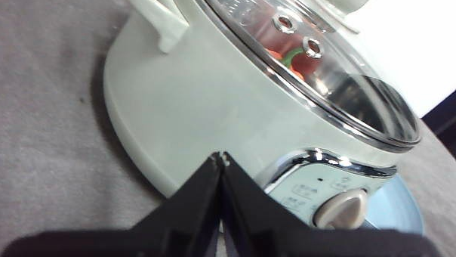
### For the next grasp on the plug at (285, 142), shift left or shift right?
no plug in view

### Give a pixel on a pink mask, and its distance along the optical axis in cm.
can't see any pink mask

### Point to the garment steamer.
garment steamer not visible

### find the forward offset of the steamer at (200, 102) from the fingertips along the approach axis
Give it in cm. Number only.
8.4

